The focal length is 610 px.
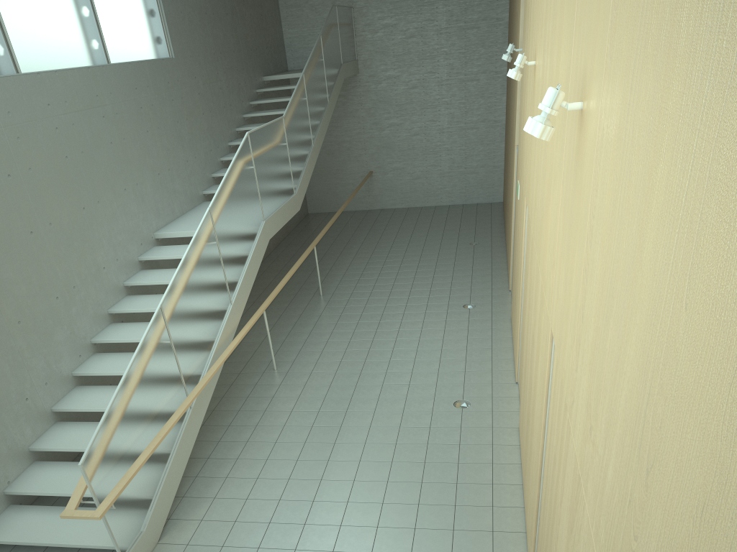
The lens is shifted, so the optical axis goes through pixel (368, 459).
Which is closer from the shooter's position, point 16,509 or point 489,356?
point 16,509

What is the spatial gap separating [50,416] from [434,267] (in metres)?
6.97

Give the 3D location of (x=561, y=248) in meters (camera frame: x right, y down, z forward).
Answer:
(0.94, -1.02, 2.97)

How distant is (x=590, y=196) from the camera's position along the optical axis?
2163mm

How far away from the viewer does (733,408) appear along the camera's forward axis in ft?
2.92

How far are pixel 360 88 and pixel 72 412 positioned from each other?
10653 mm

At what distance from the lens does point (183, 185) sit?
29.1 feet

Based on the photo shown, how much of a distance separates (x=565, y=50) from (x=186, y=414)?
425 centimetres

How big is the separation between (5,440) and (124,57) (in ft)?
16.7

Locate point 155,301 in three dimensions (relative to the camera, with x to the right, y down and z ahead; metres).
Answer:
(-2.52, -1.86, 7.23)

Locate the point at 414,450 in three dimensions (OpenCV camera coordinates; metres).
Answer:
(0.47, -0.09, 6.14)

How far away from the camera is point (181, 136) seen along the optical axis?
8778mm

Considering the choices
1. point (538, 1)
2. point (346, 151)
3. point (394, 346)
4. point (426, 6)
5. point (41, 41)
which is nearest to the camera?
point (538, 1)

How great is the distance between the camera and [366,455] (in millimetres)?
6148

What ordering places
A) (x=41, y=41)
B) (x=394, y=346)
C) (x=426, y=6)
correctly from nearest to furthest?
(x=41, y=41) → (x=394, y=346) → (x=426, y=6)

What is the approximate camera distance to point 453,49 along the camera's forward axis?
12.7m

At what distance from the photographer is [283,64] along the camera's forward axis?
13.1 m

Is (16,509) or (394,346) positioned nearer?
(16,509)

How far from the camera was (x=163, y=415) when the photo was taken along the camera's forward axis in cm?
544

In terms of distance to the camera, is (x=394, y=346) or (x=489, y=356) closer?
(x=489, y=356)

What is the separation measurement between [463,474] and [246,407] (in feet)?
9.37

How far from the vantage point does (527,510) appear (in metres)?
4.95

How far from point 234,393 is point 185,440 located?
72.5 inches
